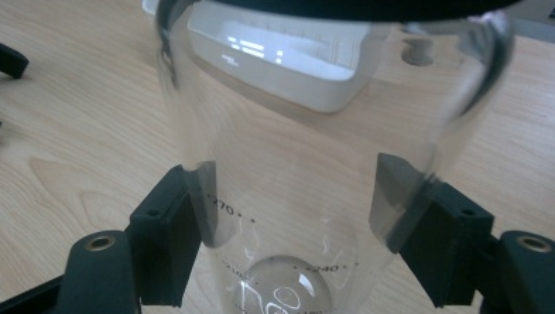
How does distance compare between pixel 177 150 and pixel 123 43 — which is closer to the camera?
pixel 177 150

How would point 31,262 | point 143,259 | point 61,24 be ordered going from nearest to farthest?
1. point 143,259
2. point 31,262
3. point 61,24

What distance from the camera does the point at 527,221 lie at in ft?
0.650

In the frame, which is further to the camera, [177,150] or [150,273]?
[177,150]

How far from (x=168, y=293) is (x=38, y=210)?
170 millimetres

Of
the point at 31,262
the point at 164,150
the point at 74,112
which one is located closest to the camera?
the point at 31,262

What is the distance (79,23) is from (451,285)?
462 mm

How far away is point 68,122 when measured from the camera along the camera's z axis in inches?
9.66

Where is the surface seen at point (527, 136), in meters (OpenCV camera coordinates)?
(0.205, -0.017, 0.256)

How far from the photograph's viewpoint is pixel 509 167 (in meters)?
0.231

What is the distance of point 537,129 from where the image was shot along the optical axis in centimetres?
26.3

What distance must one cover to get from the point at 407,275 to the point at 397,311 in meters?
0.022

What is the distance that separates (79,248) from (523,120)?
33.2 cm

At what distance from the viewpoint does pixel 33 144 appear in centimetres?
22.6

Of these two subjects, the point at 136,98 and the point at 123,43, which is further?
the point at 123,43

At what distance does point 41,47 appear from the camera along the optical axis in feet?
1.086

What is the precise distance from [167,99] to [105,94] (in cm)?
6.3

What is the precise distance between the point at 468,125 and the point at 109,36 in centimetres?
38.7

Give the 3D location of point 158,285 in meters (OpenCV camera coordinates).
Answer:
(-0.028, 0.030, 0.070)

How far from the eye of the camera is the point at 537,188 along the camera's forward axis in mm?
218

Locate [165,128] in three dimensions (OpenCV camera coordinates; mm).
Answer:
(-90, -23, 246)

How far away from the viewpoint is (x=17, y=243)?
17.1cm

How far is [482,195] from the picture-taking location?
211 millimetres
